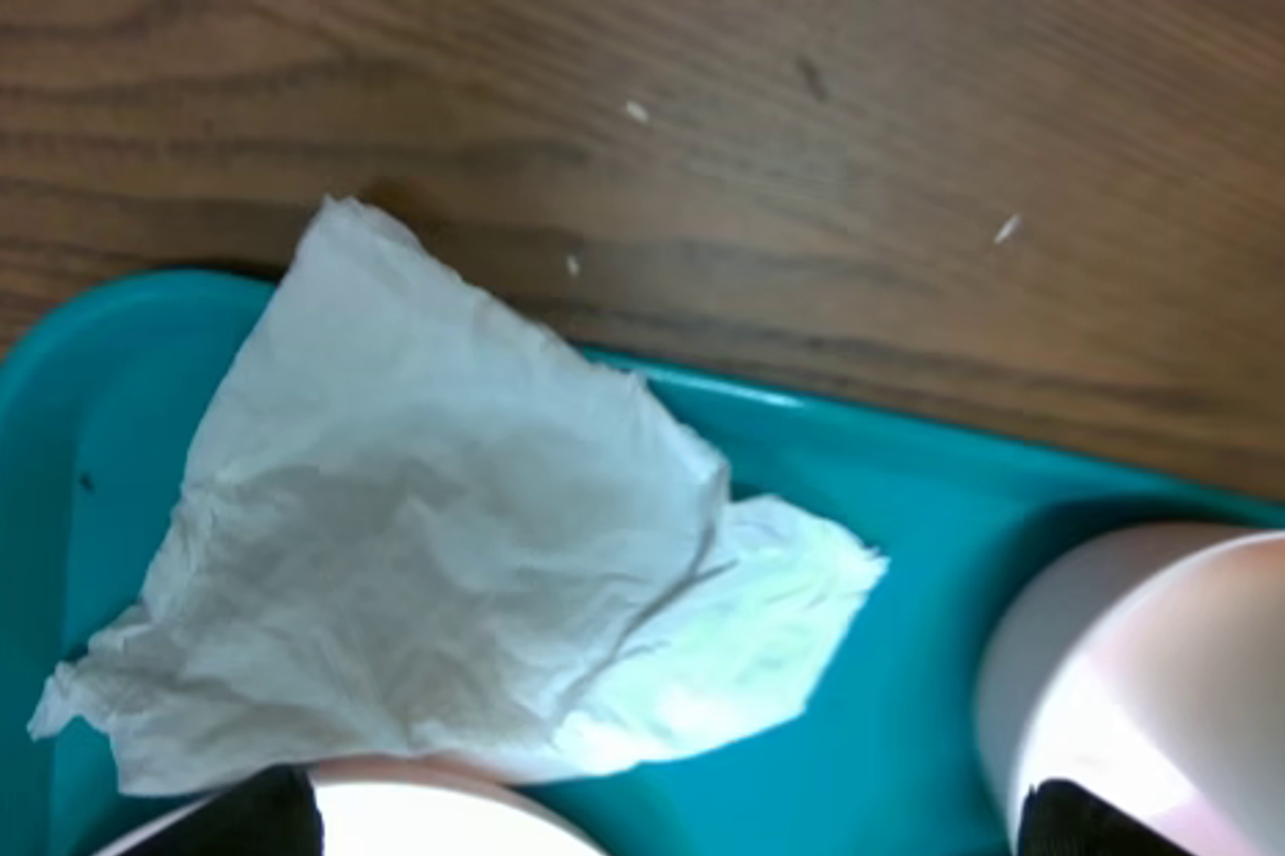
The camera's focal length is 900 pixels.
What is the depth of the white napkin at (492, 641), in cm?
22.3
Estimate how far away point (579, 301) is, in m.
0.216
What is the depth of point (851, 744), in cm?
25.8
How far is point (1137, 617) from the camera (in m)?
0.210
